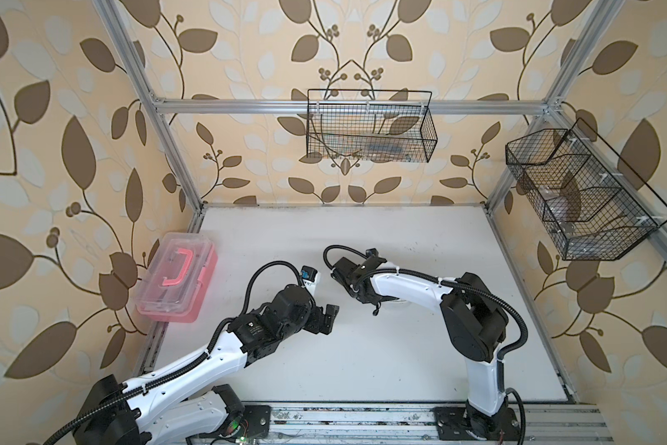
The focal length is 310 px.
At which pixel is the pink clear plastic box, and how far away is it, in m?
(176, 287), 0.883 m
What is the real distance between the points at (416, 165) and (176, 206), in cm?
90.0
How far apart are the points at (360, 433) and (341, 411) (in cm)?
6.4
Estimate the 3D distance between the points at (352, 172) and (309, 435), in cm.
83.4
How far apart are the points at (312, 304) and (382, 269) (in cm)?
17.2
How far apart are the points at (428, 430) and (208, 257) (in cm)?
78.7
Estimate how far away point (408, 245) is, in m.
1.104
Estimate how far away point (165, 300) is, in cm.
88.5
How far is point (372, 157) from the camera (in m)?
0.882
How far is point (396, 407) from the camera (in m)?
0.783
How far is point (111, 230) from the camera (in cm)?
78.6
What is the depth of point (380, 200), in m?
1.245
